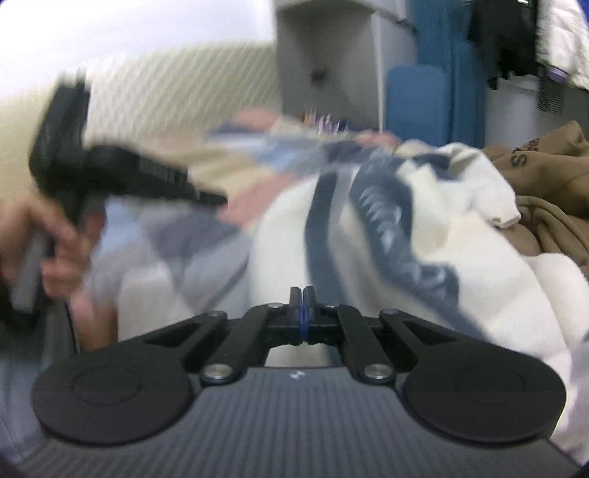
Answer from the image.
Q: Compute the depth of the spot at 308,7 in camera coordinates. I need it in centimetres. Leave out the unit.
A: 120.9
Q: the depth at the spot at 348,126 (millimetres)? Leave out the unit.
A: 1871
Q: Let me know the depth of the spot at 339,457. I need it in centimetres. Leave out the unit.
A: 3.5
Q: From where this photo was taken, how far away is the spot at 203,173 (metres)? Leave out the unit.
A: 0.742
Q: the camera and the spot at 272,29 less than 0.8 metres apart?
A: no
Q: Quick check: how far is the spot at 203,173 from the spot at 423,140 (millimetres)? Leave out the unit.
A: 1377
